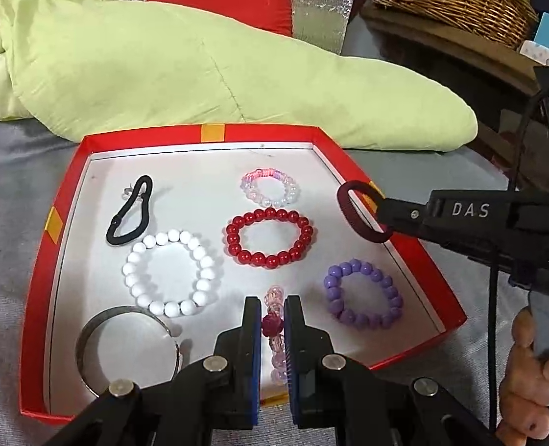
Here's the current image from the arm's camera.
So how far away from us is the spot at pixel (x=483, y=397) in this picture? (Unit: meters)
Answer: 0.147
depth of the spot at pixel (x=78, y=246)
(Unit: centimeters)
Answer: 19.1
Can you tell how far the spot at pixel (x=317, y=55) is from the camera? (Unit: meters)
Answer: 0.356
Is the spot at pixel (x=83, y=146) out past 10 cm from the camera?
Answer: Yes.
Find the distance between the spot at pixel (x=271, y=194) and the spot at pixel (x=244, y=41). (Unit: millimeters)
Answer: 199
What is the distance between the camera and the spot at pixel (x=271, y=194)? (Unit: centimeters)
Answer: 26.7
